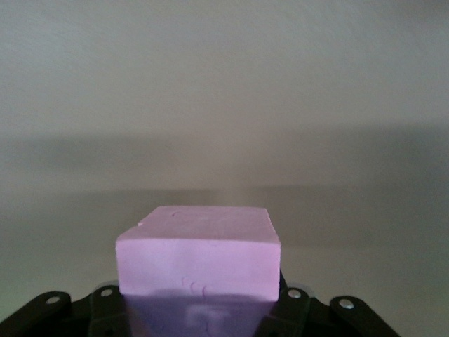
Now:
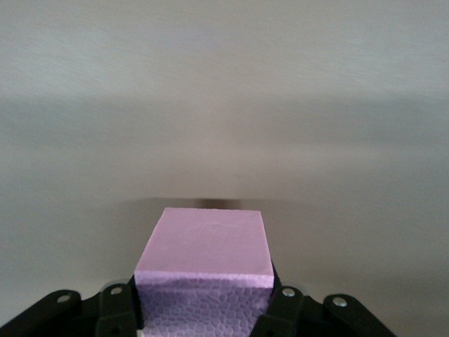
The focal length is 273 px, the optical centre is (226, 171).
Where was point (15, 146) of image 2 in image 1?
out of view
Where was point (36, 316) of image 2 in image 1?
on the gripper
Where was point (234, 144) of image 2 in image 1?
out of view
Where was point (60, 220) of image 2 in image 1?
out of view
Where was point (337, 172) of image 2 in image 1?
out of view
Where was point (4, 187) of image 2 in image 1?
out of view
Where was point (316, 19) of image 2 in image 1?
out of view
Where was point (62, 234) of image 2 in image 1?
out of view
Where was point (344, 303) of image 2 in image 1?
on the gripper
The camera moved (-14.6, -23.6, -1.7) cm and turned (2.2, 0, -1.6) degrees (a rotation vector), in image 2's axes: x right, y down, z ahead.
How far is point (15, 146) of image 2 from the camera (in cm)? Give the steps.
In image 1: out of view, so can't triangulate
Depth ≈ 18.9 cm
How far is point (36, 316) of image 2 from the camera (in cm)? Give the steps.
In image 1: it moves with the camera, so can't triangulate
Depth ≈ 9.6 cm
